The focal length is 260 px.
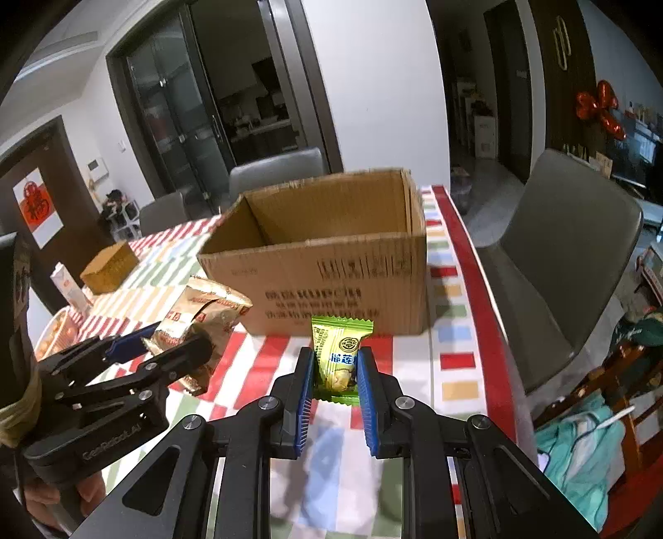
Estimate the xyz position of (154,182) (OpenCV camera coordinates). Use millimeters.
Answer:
(-1478, -846, 1581)

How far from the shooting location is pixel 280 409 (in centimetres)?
7.7

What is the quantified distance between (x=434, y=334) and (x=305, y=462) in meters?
0.204

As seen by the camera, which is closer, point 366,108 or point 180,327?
point 180,327

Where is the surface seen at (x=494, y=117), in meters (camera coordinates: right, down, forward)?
(2.008, -2.112, 2.220)

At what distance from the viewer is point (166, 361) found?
11.4 cm

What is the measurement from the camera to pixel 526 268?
1.933 feet

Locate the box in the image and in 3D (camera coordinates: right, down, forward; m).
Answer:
(332, 265), at (-0.003, -0.018, 0.222)

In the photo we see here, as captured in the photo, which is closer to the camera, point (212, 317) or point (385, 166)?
point (212, 317)

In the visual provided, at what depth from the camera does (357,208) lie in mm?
334

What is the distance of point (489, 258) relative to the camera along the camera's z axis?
680 millimetres

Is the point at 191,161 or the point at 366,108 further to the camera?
the point at 191,161

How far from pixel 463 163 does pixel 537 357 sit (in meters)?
2.971

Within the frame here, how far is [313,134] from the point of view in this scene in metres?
1.337

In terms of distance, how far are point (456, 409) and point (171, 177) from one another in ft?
7.364

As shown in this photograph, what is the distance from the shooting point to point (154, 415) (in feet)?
0.252

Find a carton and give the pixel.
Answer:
(68, 287)

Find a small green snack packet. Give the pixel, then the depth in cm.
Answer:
(338, 353), 11.7 cm

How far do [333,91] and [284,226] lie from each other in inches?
43.10

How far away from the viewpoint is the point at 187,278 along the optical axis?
507 millimetres
